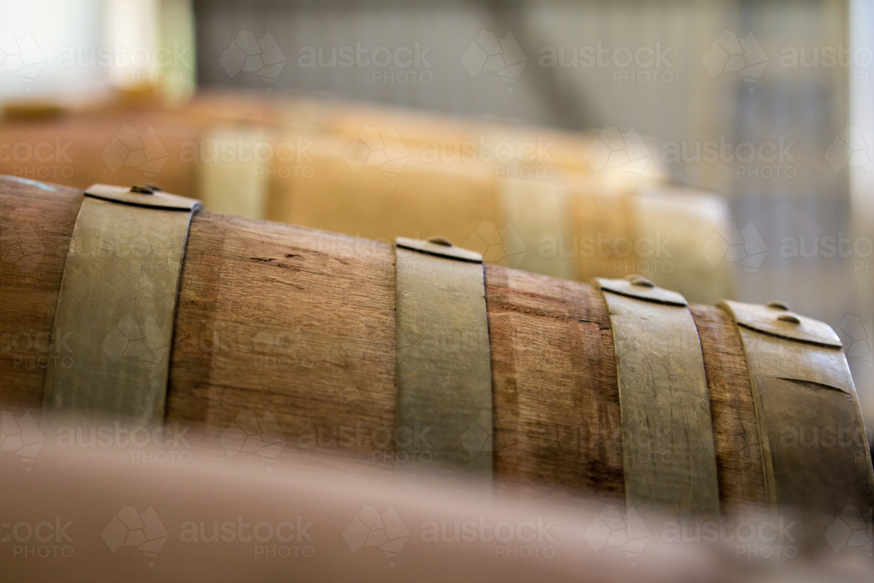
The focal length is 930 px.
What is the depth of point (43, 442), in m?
0.372
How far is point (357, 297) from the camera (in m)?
0.428
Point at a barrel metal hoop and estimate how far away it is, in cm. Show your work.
Location: (444, 358)
Endpoints: (432, 243), (454, 470)
Apparent span = sqrt((454 - 432)^2 + (470 - 243)^2) = 228 px
Actual span ≈ 10.0 cm
Distance from the camera = focal length * actual span / apparent span = 930 * 10.0 / 228 = 40.8 cm
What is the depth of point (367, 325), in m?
0.418
